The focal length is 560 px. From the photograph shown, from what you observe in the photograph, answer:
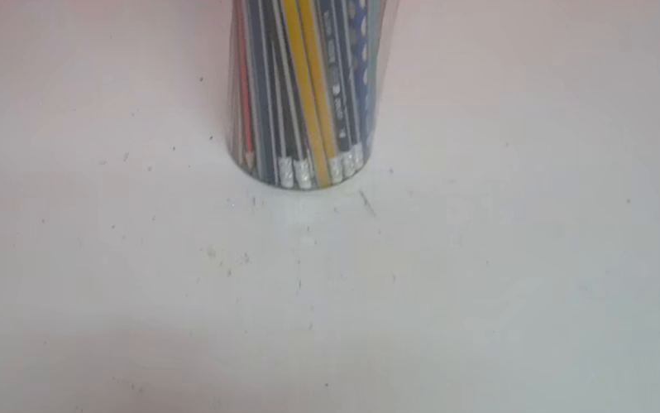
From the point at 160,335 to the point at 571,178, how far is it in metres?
0.229

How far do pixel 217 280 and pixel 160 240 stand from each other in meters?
0.037

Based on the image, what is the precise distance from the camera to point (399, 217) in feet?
0.976

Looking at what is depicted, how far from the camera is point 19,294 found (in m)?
0.239

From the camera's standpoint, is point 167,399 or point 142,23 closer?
point 167,399

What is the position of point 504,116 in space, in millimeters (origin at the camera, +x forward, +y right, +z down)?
(357, 97, -51)

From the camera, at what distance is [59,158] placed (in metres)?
0.298

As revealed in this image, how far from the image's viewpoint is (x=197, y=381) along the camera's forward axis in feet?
0.743

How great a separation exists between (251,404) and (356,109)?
14.2cm

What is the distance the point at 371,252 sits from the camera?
0.282 metres

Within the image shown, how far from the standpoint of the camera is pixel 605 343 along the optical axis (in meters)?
0.264

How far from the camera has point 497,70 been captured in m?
0.387

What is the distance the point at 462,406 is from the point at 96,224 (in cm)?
18.4

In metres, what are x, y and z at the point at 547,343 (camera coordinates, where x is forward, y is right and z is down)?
(0.261, 0.086, 0.053)

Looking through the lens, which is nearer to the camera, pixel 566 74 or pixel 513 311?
pixel 513 311

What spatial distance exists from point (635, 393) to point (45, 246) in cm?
26.2

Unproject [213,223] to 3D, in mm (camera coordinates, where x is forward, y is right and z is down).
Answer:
(280, -62, 8)

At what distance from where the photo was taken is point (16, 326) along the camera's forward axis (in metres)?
0.229

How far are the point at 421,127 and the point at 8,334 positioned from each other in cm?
24.8

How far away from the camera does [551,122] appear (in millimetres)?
358

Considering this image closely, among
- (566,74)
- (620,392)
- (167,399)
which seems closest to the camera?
(167,399)

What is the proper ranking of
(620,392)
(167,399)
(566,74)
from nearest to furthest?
(167,399) → (620,392) → (566,74)

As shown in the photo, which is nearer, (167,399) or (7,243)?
(167,399)
